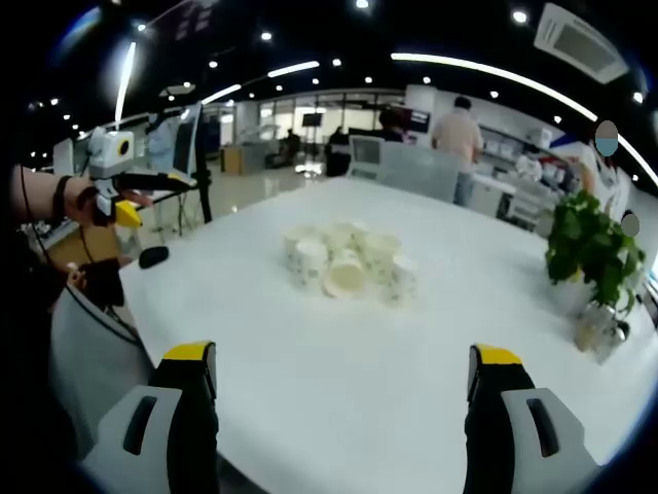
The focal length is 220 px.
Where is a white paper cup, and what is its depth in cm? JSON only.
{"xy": [380, 247], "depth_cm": 40.2}
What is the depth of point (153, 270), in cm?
39.5
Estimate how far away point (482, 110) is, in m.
3.23
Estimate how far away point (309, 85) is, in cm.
465.1
